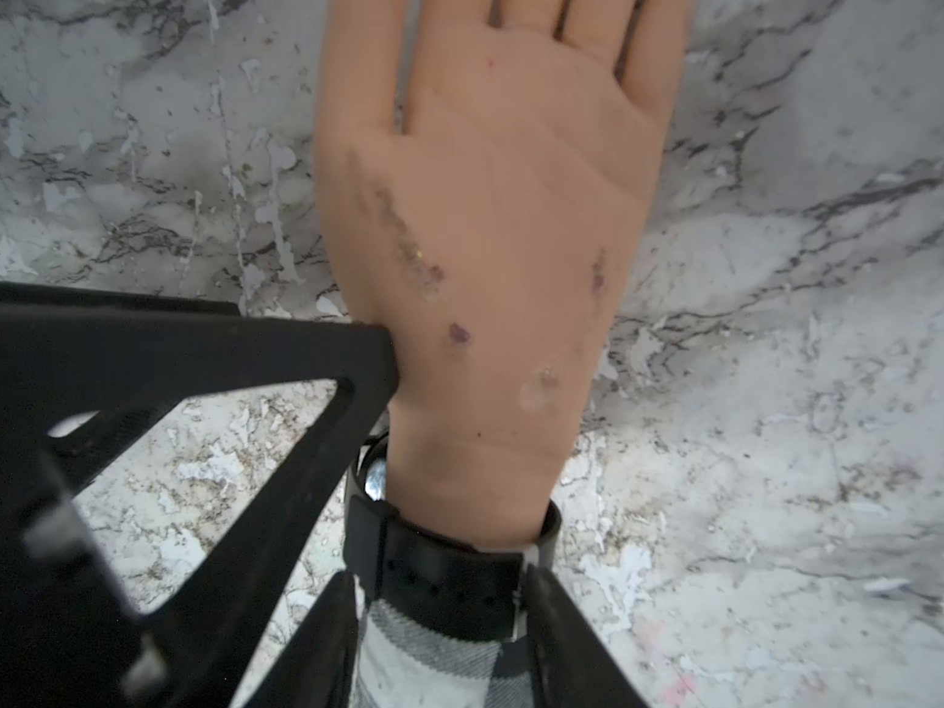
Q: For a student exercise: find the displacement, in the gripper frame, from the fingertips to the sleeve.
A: 0.0 cm right, 2.5 cm down, 0.4 cm back
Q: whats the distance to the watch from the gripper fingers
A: 0.7 cm
